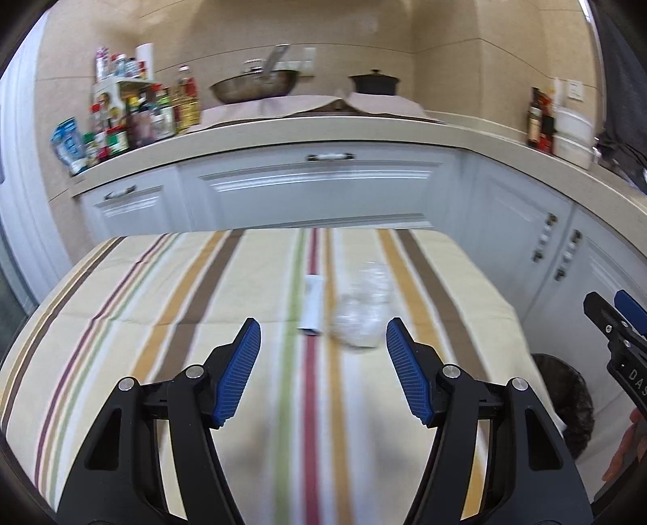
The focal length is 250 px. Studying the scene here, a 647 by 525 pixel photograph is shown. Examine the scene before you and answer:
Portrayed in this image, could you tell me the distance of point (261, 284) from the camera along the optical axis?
0.30 metres

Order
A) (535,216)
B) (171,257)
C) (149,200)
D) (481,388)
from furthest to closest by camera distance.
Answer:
(149,200) > (535,216) > (171,257) > (481,388)

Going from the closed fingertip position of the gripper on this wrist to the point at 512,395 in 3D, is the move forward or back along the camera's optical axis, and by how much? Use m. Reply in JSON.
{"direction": "back", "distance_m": 0.074}

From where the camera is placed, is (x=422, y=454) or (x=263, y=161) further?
(x=263, y=161)

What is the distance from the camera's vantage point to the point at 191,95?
65.6cm

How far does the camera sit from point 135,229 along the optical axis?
566mm

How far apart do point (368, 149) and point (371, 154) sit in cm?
1.7

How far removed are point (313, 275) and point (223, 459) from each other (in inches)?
9.02

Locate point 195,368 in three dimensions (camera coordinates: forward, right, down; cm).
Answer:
(7.4, -4.5, 3.8)

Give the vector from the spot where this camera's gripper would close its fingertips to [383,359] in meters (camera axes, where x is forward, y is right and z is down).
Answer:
(0.077, 0.053, 0.053)

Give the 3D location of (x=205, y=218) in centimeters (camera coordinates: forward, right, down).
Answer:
(61.9, -32.5, -11.7)

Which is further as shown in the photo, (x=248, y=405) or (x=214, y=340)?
(x=214, y=340)

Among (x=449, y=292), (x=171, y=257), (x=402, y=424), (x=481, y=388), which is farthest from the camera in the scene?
(x=171, y=257)

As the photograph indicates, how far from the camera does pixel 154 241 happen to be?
1.339ft

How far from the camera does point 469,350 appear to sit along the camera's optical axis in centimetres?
20.4

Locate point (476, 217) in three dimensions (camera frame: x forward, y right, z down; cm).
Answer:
(62.8, 44.4, -13.0)

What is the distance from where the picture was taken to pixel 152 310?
0.836 ft

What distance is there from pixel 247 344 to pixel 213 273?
248mm

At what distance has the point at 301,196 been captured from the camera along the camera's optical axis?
626 millimetres

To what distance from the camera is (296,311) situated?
0.26m

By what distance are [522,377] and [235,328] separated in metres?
0.30

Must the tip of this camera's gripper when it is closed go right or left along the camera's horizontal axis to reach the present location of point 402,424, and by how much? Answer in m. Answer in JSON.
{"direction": "right", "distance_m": 0.060}

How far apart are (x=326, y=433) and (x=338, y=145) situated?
0.58 metres

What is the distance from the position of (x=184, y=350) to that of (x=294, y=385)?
120 millimetres

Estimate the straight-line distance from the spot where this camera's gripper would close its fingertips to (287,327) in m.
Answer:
0.12

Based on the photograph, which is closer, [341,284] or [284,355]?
[284,355]

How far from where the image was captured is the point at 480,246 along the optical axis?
63.0 cm
